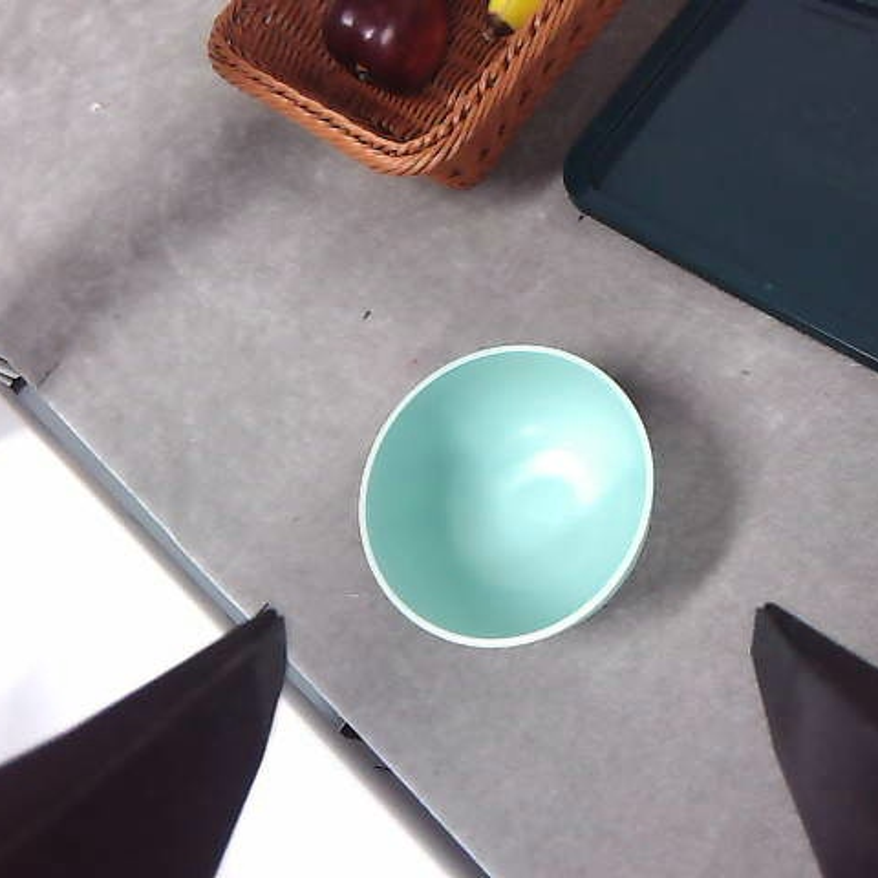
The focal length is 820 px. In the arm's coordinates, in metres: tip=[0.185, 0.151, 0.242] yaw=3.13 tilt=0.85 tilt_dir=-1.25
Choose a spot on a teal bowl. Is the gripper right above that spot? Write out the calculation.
Teal bowl: at (505, 496)
Going straight down, the gripper lands at: (723, 741)
Error right in the image ≈ -0.084 m
Error up in the image ≈ 0.103 m
Image right, in the arm's axes = (cos(yaw), sin(yaw)) = (cos(3.13), sin(3.13)) = (-1.000, 0.012)
Image up, in the arm's axes = (-sin(yaw), cos(yaw)) = (-0.012, -1.000)
Move = error right · image right + error up · image up = -0.084 · (-1.000, 0.012) + 0.103 · (-0.012, -1.000) = (0.083, -0.104) m
New position = tip + move = (0.185, 0.151) + (0.083, -0.104) = (0.268, 0.047) m
Length of the move = √(0.083² + (-0.104)²) = 0.133 m
Lined up (within 0.02 m)? 0.133 ≥ 0.02, so no
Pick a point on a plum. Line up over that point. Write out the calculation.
Plum: at (390, 37)
Going straight down, the gripper lands at: (723, 741)
Error right in the image ≈ -0.125 m
Error up in the image ≈ 0.333 m
Image right, in the arm's axes = (cos(yaw), sin(yaw)) = (cos(3.13), sin(3.13)) = (-1.000, 0.012)
Image up, in the arm's axes = (-sin(yaw), cos(yaw)) = (-0.012, -1.000)
Move = error right · image right + error up · image up = -0.125 · (-1.000, 0.012) + 0.333 · (-0.012, -1.000) = (0.121, -0.335) m
New position = tip + move = (0.185, 0.151) + (0.121, -0.335) = (0.306, -0.184) m
Length of the move = √(0.121² + (-0.335)²) = 0.356 m
Already lined up (within 0.02 m)? 0.356 ≥ 0.02, so no
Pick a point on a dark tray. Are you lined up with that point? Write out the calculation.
Dark tray: at (871, 203)
Going straight down, the gripper lands at: (723, 741)
Error right in the image ≈ 0.085 m
Error up in the image ≈ 0.219 m
Image right, in the arm's axes = (cos(yaw), sin(yaw)) = (cos(3.13), sin(3.13)) = (-1.000, 0.012)
Image up, in the arm's axes = (-sin(yaw), cos(yaw)) = (-0.012, -1.000)
Move = error right · image right + error up · image up = 0.085 · (-1.000, 0.012) + 0.219 · (-0.012, -1.000) = (-0.088, -0.218) m
New position = tip + move = (0.185, 0.151) + (-0.088, -0.218) = (0.097, -0.067) m
Length of the move = √((-0.088)² + (-0.218)²) = 0.235 m
Lined up (within 0.02 m)? 0.235 ≥ 0.02, so no
